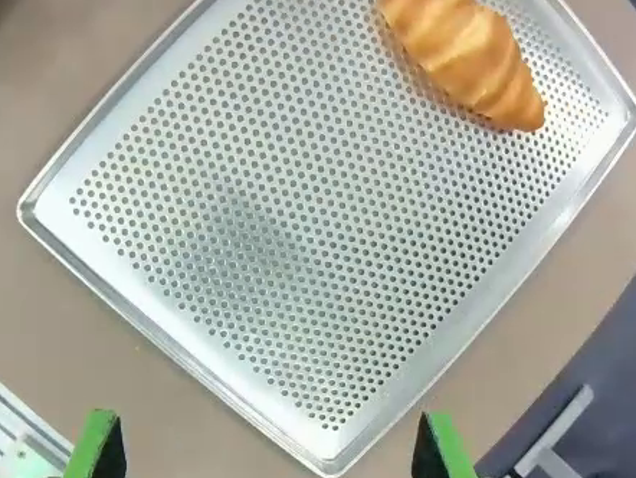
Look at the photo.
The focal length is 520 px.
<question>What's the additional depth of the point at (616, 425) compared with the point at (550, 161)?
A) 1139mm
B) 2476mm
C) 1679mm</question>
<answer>A</answer>
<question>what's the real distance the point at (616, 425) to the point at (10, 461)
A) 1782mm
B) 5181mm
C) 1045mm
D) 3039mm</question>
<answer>A</answer>
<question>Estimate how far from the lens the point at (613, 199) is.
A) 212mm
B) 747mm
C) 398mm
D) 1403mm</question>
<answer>C</answer>
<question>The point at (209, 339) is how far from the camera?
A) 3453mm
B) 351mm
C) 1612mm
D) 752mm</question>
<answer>B</answer>
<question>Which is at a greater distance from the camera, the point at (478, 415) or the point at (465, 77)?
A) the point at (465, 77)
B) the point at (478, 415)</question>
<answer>B</answer>
